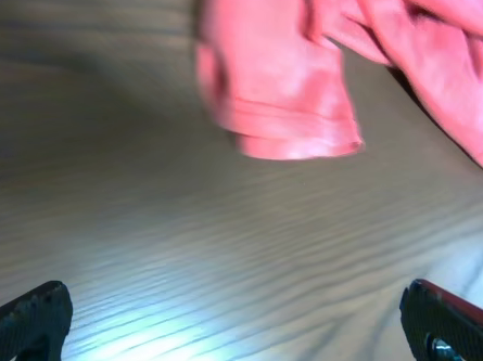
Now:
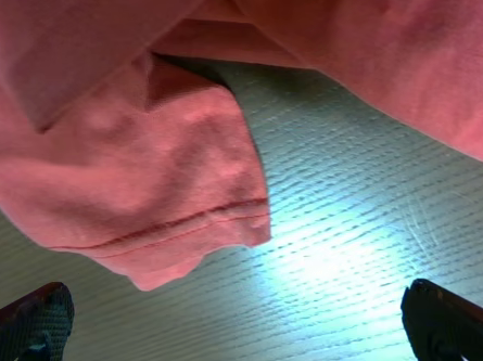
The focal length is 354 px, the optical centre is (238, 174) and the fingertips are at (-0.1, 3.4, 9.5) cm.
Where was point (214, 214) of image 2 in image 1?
[323, 119]
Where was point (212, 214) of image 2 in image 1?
[322, 119]
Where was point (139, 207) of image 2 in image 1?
[292, 94]
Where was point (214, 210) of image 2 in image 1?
[324, 117]
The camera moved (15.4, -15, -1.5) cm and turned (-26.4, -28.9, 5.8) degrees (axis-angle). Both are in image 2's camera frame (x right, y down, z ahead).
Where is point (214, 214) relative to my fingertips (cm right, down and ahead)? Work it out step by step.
Same point in image 1: (323, 119)
Lens distortion: small
With the camera's turn undone = (323, 119) rotated by (26.4, 28.9, -5.8) degrees = (606, -173)
Shift in x = 606 − 214 = 392 px
Pixels from centre = 606 − 238 = 368 px
Depth = (focal length × move right − pixels from centre × move ahead) ÷ shift = (354 × 15.4 − 368 × (-1.5)) ÷ 392 = (5451.6 − (-552)) ÷ 392 = 6003.6 ÷ 392 = 15.3 cm
Right of the camera = (x − centre x) × depth ÷ focal length = (214 − 238) × 15.3 ÷ 354 = -1.0 cm
Down from the camera = (y − centre y) × depth ÷ focal length = (214 − 174) × 15.3 ÷ 354 = 1.7 cm
Offset = (right, down, depth) − fingertips = (-1.0, 1.7, 15.3) − (-0.1, 3.4, 9.5) = (-0.9, -1.7, 5.8) cm
Is that point where the fingertips would close? no
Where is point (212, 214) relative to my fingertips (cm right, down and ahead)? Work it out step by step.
Same point in image 1: (322, 119)
Lens distortion: small
With the camera's turn undone = (322, 119) rotated by (26.4, 28.9, -5.8) degrees = (604, -172)
Shift in x = 604 − 212 = 392 px
Pixels from centre = 604 − 238 = 366 px
Depth = (focal length × move right − pixels from centre × move ahead) ÷ shift = (354 × 15.4 − 366 × (-1.5)) ÷ 392 = (5451.6 − (-549)) ÷ 392 = 6000.6 ÷ 392 = 15.3 cm
Right of the camera = (x − centre x) × depth ÷ focal length = (212 − 238) × 15.3 ÷ 354 = -1.1 cm
Down from the camera = (y − centre y) × depth ÷ focal length = (214 − 174) × 15.3 ÷ 354 = 1.7 cm
Offset = (right, down, depth) − fingertips = (-1.1, 1.7, 15.3) − (-0.1, 3.4, 9.5) = (-1.0, -1.7, 5.8) cm
Is that point where the fingertips would close? no
